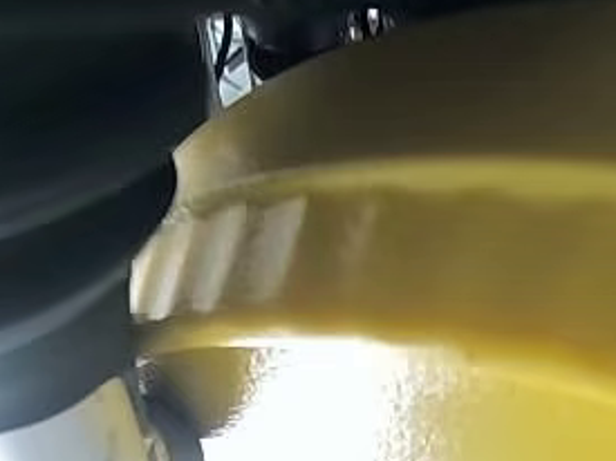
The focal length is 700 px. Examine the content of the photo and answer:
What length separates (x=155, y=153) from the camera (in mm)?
63

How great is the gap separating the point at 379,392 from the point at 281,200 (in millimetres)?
73

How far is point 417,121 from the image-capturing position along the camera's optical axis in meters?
0.07

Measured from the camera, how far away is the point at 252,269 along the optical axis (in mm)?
81

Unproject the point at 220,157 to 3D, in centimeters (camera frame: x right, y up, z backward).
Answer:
(-1.1, 0.9, -9.3)

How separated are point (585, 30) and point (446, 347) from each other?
0.04 m

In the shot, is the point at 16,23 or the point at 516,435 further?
the point at 516,435

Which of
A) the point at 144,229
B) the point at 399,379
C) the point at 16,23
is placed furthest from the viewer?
the point at 399,379

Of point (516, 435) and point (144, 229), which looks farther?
point (516, 435)

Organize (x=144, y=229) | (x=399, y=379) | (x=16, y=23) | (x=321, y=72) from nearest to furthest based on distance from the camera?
1. (x=16, y=23)
2. (x=144, y=229)
3. (x=321, y=72)
4. (x=399, y=379)

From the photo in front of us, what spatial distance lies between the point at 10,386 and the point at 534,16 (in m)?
0.07

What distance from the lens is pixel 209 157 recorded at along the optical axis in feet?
0.31

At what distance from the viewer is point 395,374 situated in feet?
0.44

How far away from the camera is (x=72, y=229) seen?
6.3 centimetres

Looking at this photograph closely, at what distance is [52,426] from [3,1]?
53 millimetres

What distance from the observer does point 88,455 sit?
0.308 feet

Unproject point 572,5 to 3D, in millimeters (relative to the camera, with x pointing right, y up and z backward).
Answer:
(28, 24, -77)

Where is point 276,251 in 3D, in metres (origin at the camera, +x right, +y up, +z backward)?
(-0.003, -0.003, -0.079)

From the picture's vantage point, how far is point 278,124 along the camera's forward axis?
8.8 centimetres

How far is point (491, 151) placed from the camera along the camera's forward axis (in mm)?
66

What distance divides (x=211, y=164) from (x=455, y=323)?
4.5cm

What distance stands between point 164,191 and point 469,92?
32 mm

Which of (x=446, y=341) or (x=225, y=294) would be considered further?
(x=225, y=294)
